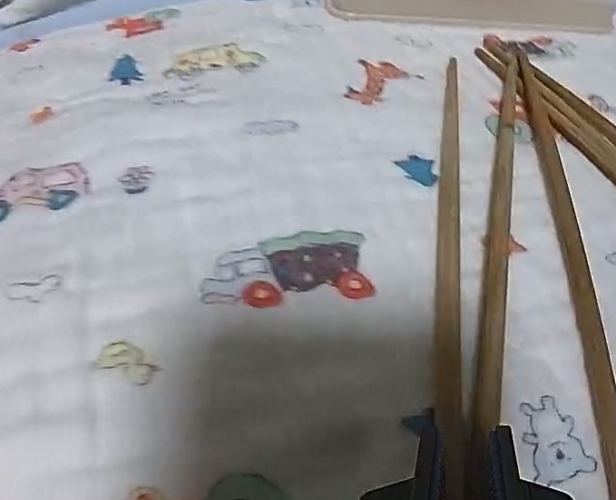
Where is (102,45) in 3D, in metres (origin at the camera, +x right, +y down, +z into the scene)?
(-0.120, -0.112, 0.283)

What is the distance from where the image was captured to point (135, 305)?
0.556ft

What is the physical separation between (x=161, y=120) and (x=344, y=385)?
145 millimetres

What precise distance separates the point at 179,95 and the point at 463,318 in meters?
0.163

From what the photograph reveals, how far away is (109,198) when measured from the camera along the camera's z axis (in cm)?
20.1

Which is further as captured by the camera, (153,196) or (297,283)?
(153,196)

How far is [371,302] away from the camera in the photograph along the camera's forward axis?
0.168 metres

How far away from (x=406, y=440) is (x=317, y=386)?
0.093 feet

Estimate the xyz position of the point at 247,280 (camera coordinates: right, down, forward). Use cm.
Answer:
(-1.9, 0.9, 17.5)

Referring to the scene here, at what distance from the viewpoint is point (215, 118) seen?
0.762 ft

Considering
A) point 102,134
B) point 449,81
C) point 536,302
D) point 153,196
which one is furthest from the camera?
point 449,81

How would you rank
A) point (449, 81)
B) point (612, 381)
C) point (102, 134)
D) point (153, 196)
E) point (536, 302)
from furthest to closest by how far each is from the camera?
point (449, 81) > point (102, 134) > point (153, 196) > point (536, 302) > point (612, 381)

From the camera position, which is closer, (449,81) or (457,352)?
(457,352)

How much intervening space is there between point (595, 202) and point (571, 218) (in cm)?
2.2

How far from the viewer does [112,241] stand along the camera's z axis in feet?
0.614

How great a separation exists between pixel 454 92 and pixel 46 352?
200 millimetres

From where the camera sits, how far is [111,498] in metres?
0.129

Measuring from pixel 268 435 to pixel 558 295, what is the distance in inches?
4.04

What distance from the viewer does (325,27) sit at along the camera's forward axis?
29.0 cm

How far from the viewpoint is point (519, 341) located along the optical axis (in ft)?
0.518

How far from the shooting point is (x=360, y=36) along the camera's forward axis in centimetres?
28.3

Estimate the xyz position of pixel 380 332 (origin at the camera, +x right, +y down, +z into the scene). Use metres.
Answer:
(0.021, 0.024, 0.161)

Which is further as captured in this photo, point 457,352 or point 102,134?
point 102,134
